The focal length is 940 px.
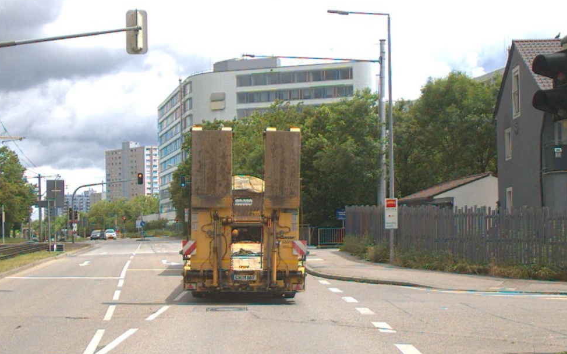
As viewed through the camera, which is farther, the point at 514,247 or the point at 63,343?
the point at 514,247

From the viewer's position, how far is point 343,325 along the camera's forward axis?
15.0m

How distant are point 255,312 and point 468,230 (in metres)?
13.8

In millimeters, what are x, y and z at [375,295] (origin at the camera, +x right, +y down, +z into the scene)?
(2174, 2679, 22283)

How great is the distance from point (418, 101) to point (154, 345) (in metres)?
44.6

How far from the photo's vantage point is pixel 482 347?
12541 millimetres

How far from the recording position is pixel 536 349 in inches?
492

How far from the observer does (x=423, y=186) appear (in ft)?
184

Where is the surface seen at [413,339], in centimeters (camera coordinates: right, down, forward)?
(183, 219, 1324)

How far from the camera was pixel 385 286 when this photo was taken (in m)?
25.4

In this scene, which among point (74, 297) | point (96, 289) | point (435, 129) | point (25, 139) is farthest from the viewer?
point (435, 129)

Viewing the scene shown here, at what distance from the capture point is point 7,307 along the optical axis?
1758 cm

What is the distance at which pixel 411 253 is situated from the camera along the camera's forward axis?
102 ft

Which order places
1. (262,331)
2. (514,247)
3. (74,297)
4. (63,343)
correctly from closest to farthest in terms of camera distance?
(63,343) → (262,331) → (74,297) → (514,247)

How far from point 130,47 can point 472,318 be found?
1098 cm

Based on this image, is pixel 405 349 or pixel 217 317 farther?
pixel 217 317

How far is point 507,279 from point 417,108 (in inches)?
1129

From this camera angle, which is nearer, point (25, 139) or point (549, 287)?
point (549, 287)

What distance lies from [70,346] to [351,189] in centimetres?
4475

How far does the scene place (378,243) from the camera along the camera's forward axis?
33.6 m

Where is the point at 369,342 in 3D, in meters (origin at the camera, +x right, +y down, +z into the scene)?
(1.17, 2.15, 12.78)

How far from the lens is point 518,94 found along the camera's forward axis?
139 ft

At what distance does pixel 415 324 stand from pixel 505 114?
30.8m
